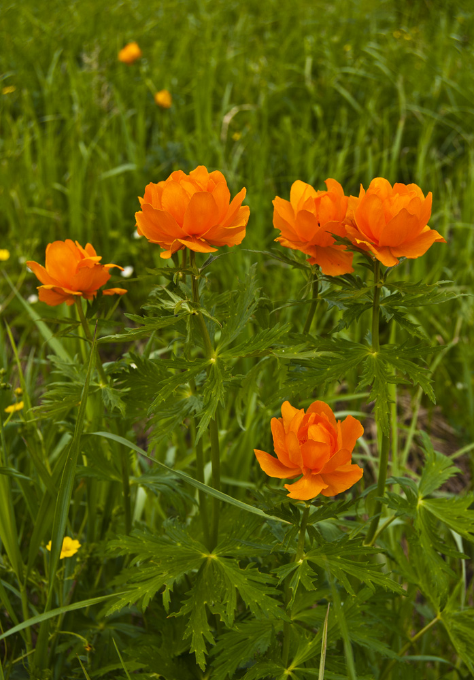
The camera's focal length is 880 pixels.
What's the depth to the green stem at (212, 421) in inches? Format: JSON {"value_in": 15.5}
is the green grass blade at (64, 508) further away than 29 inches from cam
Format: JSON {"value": false}
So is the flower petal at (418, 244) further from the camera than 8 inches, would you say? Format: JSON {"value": true}
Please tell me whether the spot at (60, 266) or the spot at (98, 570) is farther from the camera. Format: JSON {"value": "spot at (98, 570)"}
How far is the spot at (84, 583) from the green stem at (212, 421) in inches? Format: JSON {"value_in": 6.2}
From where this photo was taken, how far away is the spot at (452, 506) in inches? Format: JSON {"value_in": 16.1}
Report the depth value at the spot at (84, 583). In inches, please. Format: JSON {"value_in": 19.3}
